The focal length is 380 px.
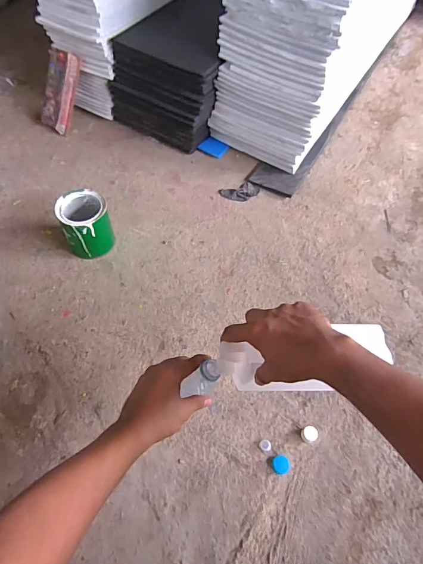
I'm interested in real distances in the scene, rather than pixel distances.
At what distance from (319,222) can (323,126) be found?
36.0 centimetres

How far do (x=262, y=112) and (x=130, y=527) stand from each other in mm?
967

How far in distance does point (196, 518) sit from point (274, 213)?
2.375 feet

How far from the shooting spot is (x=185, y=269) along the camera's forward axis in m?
0.916

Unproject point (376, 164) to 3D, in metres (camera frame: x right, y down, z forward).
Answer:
(0.495, -0.354, 1.146)

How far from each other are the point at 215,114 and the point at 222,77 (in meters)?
0.100

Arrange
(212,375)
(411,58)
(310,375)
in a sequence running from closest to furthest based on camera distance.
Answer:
(310,375) < (212,375) < (411,58)

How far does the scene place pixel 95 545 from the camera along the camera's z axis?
618 millimetres

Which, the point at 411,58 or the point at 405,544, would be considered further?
the point at 411,58

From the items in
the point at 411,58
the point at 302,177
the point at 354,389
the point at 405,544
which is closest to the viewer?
the point at 354,389

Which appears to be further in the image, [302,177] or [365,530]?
[302,177]

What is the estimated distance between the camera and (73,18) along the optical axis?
3.171 feet

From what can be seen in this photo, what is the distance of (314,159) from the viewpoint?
1.134 metres

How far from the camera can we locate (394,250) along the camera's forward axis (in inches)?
38.33

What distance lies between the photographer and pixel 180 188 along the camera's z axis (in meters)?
1.050

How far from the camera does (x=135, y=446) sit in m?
0.441

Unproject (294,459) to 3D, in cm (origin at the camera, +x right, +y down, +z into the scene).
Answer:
(15.2, 32.4, 69.5)

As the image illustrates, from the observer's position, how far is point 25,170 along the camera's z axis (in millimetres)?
1058

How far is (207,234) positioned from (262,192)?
21.7 cm

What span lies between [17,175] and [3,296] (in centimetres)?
38.3

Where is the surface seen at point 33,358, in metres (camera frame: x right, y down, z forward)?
(-0.365, 0.157, 0.782)

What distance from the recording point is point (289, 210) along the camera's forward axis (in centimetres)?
103.2

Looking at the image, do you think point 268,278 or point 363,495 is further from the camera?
point 268,278
